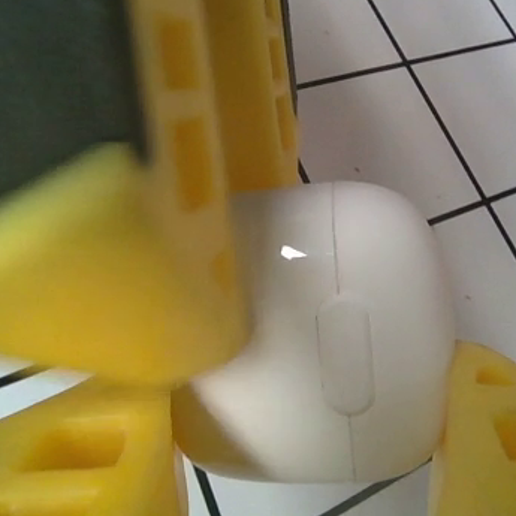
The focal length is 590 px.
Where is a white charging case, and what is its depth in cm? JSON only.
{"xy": [334, 391], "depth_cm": 8.0}
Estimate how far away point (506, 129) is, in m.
0.372
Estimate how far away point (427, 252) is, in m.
0.086
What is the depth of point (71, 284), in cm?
6.2
